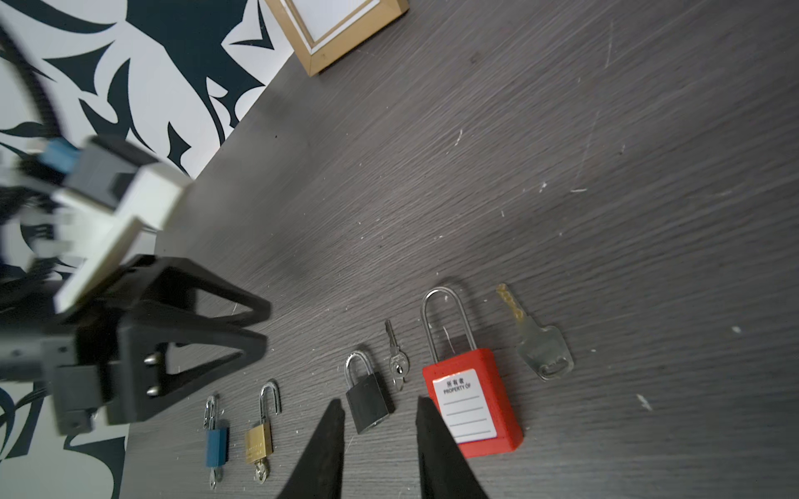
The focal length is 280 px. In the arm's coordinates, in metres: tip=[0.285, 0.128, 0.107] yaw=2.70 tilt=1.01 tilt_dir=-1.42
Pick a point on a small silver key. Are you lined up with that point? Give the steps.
Small silver key: pixel (396, 358)
Where the gripper would land if lowered straight down: (474, 388)
Gap right in the image ≈ -0.066 m
Gap up in the image ≈ 0.013 m
Image right, in the arm's axes = (cos(yaw), sin(yaw)) = (cos(2.70), sin(2.70)) = (-0.904, 0.427)
Image up, in the arm's axes = (-sin(yaw), cos(yaw)) = (-0.427, -0.904)
Move = gap right × image right + gap up × image up = -0.066 × (-0.904, 0.427) + 0.013 × (-0.427, -0.904) = (0.054, -0.040) m
Goal = tip + move = (0.285, 0.128) + (0.054, -0.040) = (0.339, 0.088) m
Length of the move = √(0.054² + (-0.040)²) = 0.067 m
Lined up (within 0.02 m)? 0.067 ≥ 0.02, so no
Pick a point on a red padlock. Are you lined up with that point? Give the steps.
Red padlock: pixel (473, 406)
Where the gripper would land if lowered straight down: (474, 388)
Gap right in the image ≈ -0.002 m
Gap up in the image ≈ -0.008 m
Image right, in the arm's axes = (cos(yaw), sin(yaw)) = (cos(2.70), sin(2.70)) = (-0.904, 0.427)
Image up, in the arm's axes = (-sin(yaw), cos(yaw)) = (-0.427, -0.904)
Move = gap right × image right + gap up × image up = -0.002 × (-0.904, 0.427) + (-0.008) × (-0.427, -0.904) = (0.005, 0.006) m
Goal = tip + move = (0.285, 0.128) + (0.005, 0.006) = (0.290, 0.134) m
Length of the move = √(0.005² + 0.006²) = 0.008 m
Lined up (within 0.02 m)? 0.008 < 0.02, so yes
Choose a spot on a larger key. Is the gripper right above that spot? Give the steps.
Larger key: pixel (535, 342)
Where the gripper would land if lowered straight down: (474, 388)
Gap right in the image ≈ 0.028 m
Gap up in the image ≈ 0.022 m
Image right, in the arm's axes = (cos(yaw), sin(yaw)) = (cos(2.70), sin(2.70)) = (-0.904, 0.427)
Image up, in the arm's axes = (-sin(yaw), cos(yaw)) = (-0.427, -0.904)
Move = gap right × image right + gap up × image up = 0.028 × (-0.904, 0.427) + 0.022 × (-0.427, -0.904) = (-0.035, -0.008) m
Goal = tip + move = (0.285, 0.128) + (-0.035, -0.008) = (0.250, 0.120) m
Length of the move = √((-0.035)² + (-0.008)²) = 0.036 m
Lined up (within 0.02 m)? 0.036 ≥ 0.02, so no
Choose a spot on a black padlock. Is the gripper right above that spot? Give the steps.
Black padlock: pixel (369, 404)
Where the gripper would land if lowered straight down: (474, 388)
Gap right in the image ≈ -0.082 m
Gap up in the image ≈ -0.016 m
Image right, in the arm's axes = (cos(yaw), sin(yaw)) = (cos(2.70), sin(2.70)) = (-0.904, 0.427)
Image up, in the arm's axes = (-sin(yaw), cos(yaw)) = (-0.427, -0.904)
Move = gap right × image right + gap up × image up = -0.082 × (-0.904, 0.427) + (-0.016) × (-0.427, -0.904) = (0.081, -0.021) m
Goal = tip + move = (0.285, 0.128) + (0.081, -0.021) = (0.366, 0.107) m
Length of the move = √(0.081² + (-0.021)²) = 0.084 m
Lined up (within 0.02 m)? 0.084 ≥ 0.02, so no
